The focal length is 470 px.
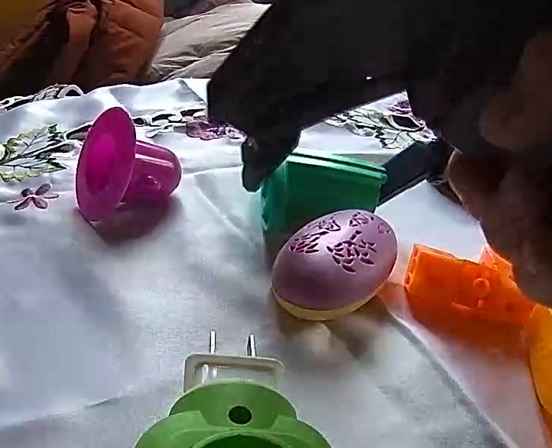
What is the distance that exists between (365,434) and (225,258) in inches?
3.88

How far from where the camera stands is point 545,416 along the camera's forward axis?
0.149 meters

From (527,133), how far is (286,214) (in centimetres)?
13.5

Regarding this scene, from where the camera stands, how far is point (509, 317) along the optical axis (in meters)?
0.183

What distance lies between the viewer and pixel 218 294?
18.1 centimetres

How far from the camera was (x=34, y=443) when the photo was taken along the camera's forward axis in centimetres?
11.2

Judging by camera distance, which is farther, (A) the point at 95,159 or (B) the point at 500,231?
(A) the point at 95,159

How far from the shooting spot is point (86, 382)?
0.135m

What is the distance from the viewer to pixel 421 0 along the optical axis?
0.101 metres

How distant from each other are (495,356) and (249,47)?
0.147 m

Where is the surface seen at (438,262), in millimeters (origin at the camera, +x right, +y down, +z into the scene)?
(67, 13, 188)

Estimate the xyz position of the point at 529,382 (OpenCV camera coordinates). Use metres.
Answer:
(0.104, 0.056, 0.163)

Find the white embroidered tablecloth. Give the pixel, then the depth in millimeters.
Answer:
(90, 325), 157 millimeters

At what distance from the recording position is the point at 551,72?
84mm

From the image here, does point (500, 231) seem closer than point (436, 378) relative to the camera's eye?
Yes

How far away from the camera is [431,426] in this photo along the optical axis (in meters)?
0.139

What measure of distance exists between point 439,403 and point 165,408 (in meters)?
0.093

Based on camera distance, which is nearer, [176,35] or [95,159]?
[95,159]
